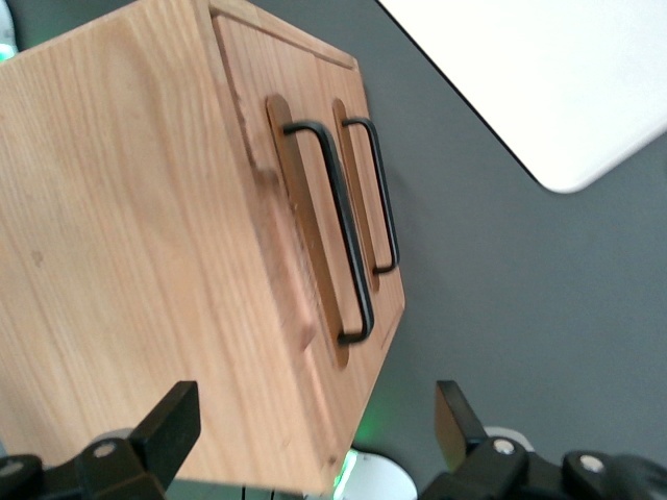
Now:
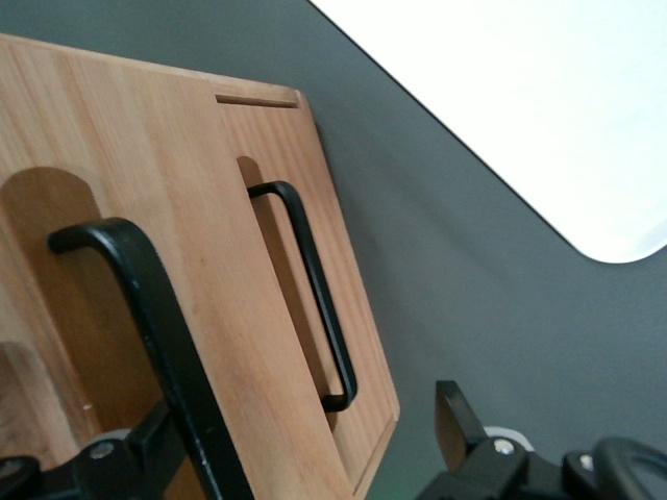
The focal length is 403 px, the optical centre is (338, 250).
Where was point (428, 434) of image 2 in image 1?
[425, 321]
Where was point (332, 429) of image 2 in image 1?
[377, 291]
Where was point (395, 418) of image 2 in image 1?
[402, 307]
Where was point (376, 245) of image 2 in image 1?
[400, 177]
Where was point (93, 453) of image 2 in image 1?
on the gripper
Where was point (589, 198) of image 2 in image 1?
[549, 148]
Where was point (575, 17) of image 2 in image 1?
[550, 28]
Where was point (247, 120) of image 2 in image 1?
[337, 74]
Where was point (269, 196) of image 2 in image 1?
[349, 127]
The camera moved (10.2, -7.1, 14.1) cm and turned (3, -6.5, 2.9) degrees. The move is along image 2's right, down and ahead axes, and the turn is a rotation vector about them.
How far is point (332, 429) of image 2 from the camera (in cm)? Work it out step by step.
Match in image 1: (377, 291)
Lens distortion: small
With the camera's turn undone = (377, 291) rotated by (-3, 6.5, -2.9) degrees = (427, 310)
Disparity in y = 310 - 429 = -119 px
Pixels from centre = 310 - 250 = 60 px
Depth = (focal length * move down - pixels from centre * move ahead) / disparity = (403 * (-7.1) - 60 * 14.1) / (-119) = (-2861.3 - 846) / (-119) = -3707.3 / (-119) = 31.2 cm
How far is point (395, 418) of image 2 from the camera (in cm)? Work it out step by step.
Match in image 1: (402, 307)
Lens distortion: small
With the camera's turn undone = (402, 307) rotated by (-3, 6.5, -2.9) degrees = (454, 326)
Disparity in y = 326 - 418 = -92 px
Pixels from centre = 326 - 250 = 76 px
Depth = (focal length * move down - pixels from centre * move ahead) / disparity = (403 * (-7.1) - 76 * 14.1) / (-92) = (-2861.3 - 1071.6) / (-92) = -3932.9 / (-92) = 42.7 cm
